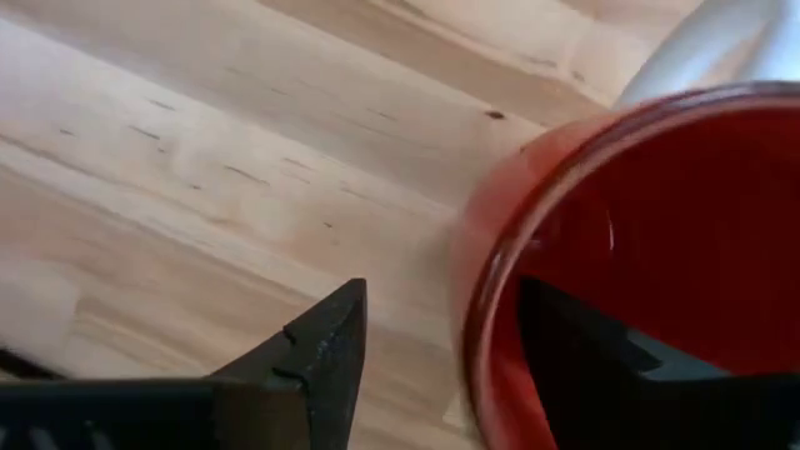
[request] How do I get my jaws over to the white handle? Need all three directions.
[A] 111mm left / 75mm up / 76mm forward
[B] 111mm right / 75mm down / 76mm forward
[C] 111mm right / 75mm up / 76mm forward
[D] 111mm left / 75mm down / 76mm forward
[reply] [C] 111mm right / 75mm up / 76mm forward
